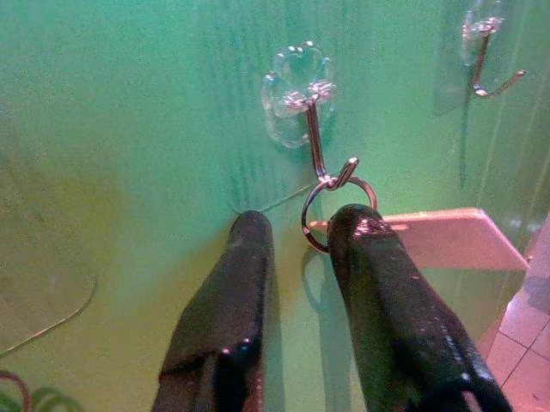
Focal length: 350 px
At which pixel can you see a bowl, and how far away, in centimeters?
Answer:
no bowl in this image
